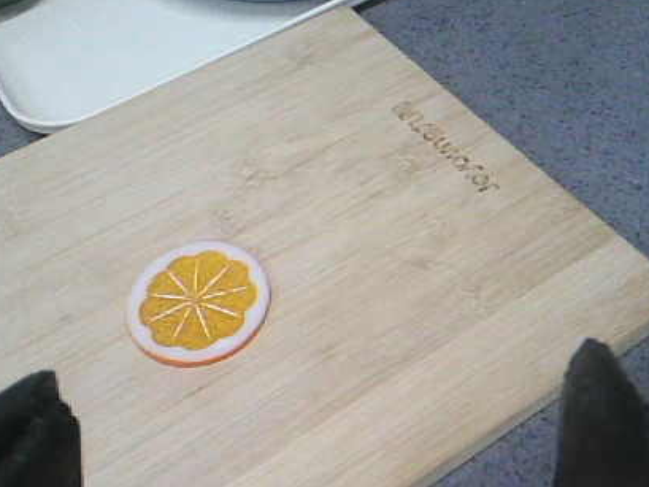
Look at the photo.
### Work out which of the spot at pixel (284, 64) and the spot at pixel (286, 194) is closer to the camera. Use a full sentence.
The spot at pixel (284, 64) and the spot at pixel (286, 194) differ in depth, and the closer of them is the spot at pixel (286, 194).

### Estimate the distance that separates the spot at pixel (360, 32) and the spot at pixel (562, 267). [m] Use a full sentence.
The straight-line distance between the spot at pixel (360, 32) and the spot at pixel (562, 267) is 0.176 meters.

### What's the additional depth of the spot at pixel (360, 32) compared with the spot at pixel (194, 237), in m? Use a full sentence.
From the viewpoint, the spot at pixel (360, 32) is farther than the spot at pixel (194, 237) by approximately 0.078 meters.

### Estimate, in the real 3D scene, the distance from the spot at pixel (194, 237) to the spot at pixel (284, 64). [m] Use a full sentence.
The distance of the spot at pixel (194, 237) from the spot at pixel (284, 64) is about 0.117 meters.

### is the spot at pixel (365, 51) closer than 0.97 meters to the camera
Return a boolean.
true

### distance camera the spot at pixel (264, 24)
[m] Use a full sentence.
Measured from the camera, the spot at pixel (264, 24) is 0.443 meters away.

